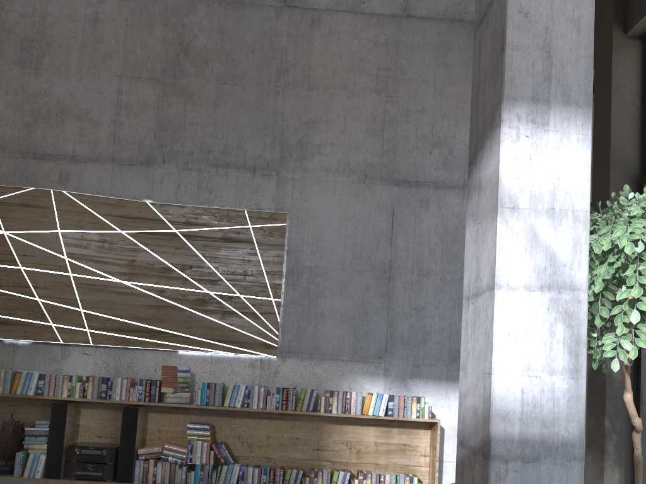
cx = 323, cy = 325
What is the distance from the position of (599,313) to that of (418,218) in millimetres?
3653

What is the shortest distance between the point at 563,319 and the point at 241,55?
4981mm

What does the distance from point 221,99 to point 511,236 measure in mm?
4475

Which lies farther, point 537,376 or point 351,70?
point 351,70

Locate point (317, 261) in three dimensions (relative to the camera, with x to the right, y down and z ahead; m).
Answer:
(-0.06, -0.67, 5.80)

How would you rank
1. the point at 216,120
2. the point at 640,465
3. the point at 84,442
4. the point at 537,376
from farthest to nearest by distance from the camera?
the point at 216,120 → the point at 84,442 → the point at 640,465 → the point at 537,376

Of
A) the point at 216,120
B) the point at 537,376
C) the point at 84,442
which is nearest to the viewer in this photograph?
the point at 537,376

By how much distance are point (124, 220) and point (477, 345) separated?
4281 mm

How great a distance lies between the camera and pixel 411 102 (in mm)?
5981

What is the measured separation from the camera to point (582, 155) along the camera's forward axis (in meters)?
2.44

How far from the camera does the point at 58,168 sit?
19.0ft

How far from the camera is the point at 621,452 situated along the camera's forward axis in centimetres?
450

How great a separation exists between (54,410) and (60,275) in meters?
1.32

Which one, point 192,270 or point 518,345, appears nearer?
point 518,345

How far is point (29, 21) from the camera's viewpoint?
5898mm

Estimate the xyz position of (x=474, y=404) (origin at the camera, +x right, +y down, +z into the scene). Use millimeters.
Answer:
(701, 367, 2567)

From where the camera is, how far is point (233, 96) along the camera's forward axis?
5915 mm

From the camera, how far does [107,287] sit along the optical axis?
558cm

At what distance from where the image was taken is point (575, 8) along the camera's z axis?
98.1 inches

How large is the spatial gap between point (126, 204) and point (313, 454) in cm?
320

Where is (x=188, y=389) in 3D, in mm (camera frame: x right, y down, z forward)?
(-1331, 632, 5465)

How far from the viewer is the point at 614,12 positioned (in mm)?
4810

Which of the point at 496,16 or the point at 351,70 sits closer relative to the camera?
the point at 496,16
